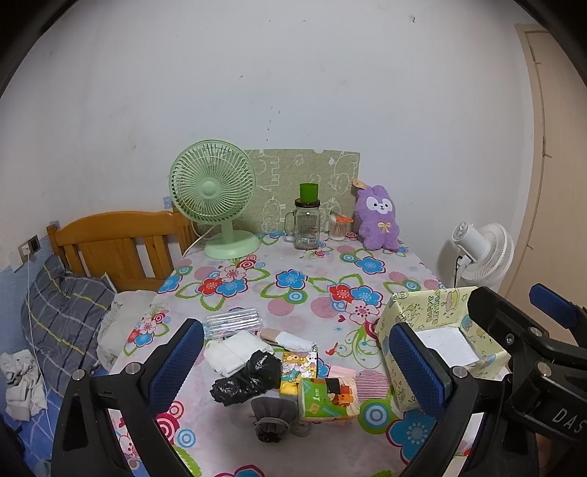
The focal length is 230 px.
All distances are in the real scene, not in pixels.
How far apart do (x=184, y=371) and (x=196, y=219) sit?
0.519 metres

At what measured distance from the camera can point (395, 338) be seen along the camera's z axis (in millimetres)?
101

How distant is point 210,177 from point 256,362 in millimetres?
398

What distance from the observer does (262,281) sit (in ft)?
1.713

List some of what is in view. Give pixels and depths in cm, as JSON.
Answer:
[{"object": "black plastic bag", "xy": [250, 378], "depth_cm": 26.7}]

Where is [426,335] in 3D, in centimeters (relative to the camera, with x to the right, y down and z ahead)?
(23.7, 14.4, 34.2)

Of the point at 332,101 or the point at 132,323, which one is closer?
the point at 132,323

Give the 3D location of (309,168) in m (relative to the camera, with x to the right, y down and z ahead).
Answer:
(0.043, -0.283, 0.691)

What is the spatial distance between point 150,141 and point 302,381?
82.6 centimetres

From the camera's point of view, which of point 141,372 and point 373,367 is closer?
point 141,372

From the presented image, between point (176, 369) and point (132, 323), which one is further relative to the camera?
point (132, 323)

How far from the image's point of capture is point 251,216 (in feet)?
2.472

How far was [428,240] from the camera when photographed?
2.728 ft

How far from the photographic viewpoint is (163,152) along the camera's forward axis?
2.015 feet

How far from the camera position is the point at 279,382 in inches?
10.60

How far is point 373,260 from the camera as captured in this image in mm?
607

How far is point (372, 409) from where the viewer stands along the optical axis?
243 mm

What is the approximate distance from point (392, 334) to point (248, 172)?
486 mm
